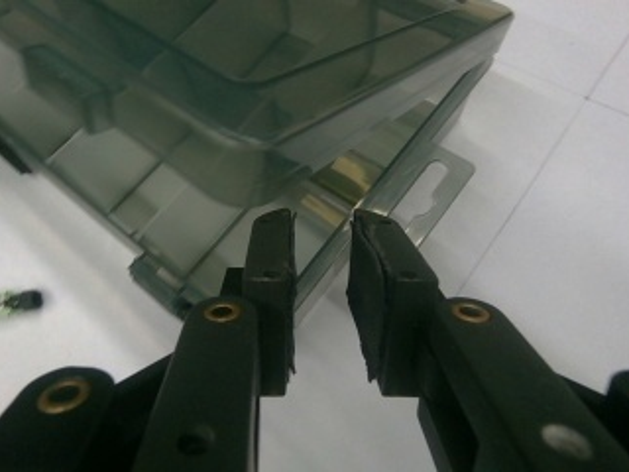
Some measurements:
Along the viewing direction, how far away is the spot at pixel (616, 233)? About 16.1 centimetres.
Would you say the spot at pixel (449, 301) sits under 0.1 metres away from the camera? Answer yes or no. Yes.
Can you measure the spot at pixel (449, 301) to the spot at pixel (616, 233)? They're about 12.1 centimetres apart.
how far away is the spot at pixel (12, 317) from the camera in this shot Maybe 16.3 centimetres.
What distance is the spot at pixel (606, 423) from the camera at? Close to 6.2 centimetres.
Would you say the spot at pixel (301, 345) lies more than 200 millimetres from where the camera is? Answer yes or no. No.
